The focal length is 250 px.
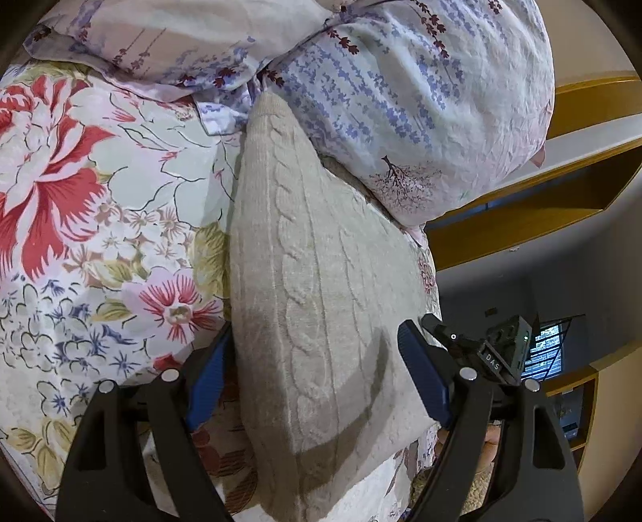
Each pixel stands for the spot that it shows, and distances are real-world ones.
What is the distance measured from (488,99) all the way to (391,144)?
137mm

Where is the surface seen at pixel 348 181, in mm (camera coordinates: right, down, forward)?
(38, -105, 304)

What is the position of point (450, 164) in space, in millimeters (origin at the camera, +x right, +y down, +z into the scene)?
(170, -128, 272)

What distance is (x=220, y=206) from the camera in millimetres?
137

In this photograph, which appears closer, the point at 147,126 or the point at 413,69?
the point at 147,126

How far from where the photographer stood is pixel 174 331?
0.096 metres

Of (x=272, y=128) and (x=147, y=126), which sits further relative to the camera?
(x=272, y=128)

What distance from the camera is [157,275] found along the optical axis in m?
0.097

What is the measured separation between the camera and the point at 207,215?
0.128 m

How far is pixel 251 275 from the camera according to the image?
0.350ft

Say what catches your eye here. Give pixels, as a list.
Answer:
- wooden shelf (542, 193)
- floral bedsheet (100, 209)
- beige cable-knit garment (317, 289)

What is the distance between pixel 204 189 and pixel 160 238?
43 mm

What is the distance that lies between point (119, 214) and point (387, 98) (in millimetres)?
227

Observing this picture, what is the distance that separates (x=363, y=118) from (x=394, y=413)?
242 millimetres

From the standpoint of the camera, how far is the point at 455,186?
0.317m

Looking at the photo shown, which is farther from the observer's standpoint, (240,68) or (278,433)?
(240,68)

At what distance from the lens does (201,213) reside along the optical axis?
0.125m

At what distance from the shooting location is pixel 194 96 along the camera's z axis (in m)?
0.129
